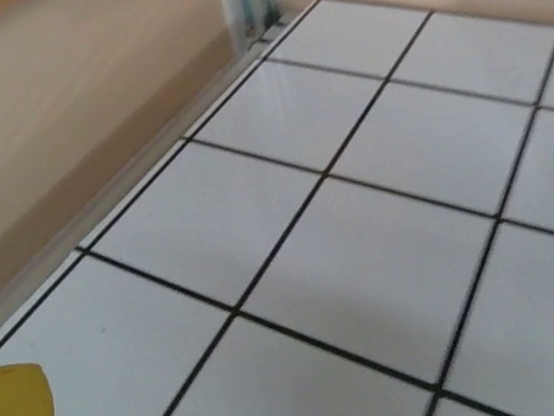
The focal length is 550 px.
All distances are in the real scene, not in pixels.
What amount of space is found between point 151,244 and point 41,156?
0.114m

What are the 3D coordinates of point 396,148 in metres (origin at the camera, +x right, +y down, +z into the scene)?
(0.072, -0.036, 0.327)

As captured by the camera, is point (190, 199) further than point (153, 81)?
No

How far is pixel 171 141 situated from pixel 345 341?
0.630 ft

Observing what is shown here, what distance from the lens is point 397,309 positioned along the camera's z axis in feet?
0.828

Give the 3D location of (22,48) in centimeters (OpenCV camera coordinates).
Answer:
(-15.1, -9.5, 33.3)

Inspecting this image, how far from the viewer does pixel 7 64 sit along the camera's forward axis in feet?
1.074

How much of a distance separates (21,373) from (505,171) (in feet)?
0.891

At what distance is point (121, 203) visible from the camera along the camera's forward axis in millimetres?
333

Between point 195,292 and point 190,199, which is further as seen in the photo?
point 190,199

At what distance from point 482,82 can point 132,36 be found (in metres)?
0.250

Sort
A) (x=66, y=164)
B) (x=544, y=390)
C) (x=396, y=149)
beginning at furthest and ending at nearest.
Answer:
(x=66, y=164)
(x=396, y=149)
(x=544, y=390)

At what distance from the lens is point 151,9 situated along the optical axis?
41.2 centimetres

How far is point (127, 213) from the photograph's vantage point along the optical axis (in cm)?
32.7

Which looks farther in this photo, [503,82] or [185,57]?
[185,57]

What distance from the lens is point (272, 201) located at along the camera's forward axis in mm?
314

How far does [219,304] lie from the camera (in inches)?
10.70

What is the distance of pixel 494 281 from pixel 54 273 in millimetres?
226

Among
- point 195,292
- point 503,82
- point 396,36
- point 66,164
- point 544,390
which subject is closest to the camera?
point 544,390

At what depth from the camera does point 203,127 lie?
1.223 feet

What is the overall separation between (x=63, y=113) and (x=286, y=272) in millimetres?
196

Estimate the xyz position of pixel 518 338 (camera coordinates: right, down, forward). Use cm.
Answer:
(10.4, 5.6, 23.1)

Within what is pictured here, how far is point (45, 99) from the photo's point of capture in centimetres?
35.5
